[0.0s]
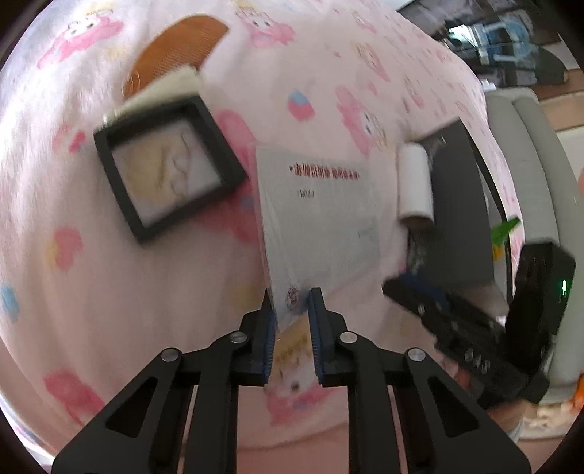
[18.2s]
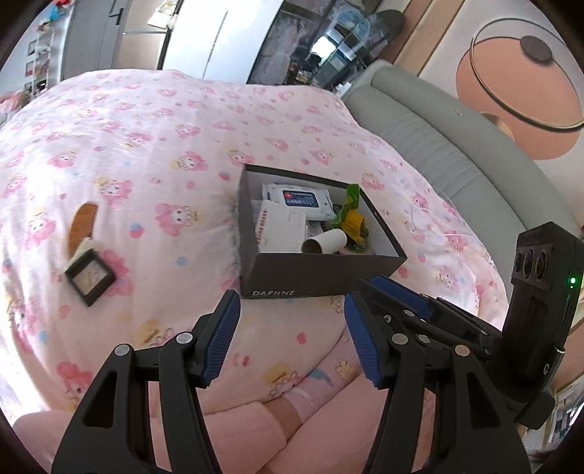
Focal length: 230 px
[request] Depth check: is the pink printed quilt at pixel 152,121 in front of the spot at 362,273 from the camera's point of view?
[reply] no
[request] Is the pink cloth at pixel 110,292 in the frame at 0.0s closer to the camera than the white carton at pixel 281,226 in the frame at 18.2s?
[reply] yes
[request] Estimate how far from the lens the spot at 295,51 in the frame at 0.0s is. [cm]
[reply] 17
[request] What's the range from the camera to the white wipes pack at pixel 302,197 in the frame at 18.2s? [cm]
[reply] 47
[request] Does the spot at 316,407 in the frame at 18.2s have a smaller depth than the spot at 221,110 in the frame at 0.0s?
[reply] no
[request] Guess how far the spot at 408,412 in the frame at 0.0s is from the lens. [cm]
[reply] 5
